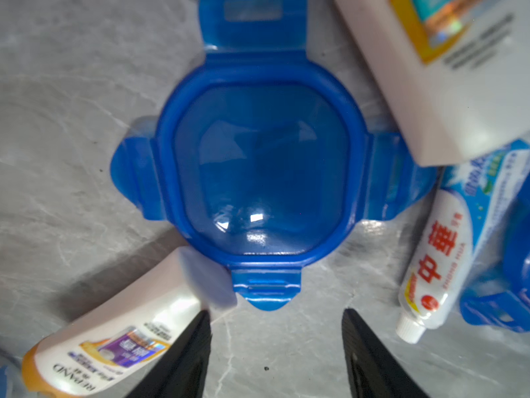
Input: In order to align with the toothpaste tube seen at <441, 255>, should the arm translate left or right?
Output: The answer is right.
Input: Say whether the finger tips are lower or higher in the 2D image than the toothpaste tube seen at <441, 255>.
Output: In the 2D image, the finger tips appear lower than the toothpaste tube seen at <441, 255>.
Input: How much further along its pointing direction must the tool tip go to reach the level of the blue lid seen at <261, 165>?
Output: 2.6 cm or so.
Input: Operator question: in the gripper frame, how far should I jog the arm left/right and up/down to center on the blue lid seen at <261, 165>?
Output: You'd move 0.7 cm left and 5.6 cm up.
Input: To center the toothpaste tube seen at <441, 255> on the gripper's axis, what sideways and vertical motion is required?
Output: Move 6.6 cm right and 2.7 cm up.
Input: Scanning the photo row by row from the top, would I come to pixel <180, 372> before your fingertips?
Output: No.
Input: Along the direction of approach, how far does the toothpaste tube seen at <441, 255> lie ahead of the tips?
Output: Looks like 0.8 cm.
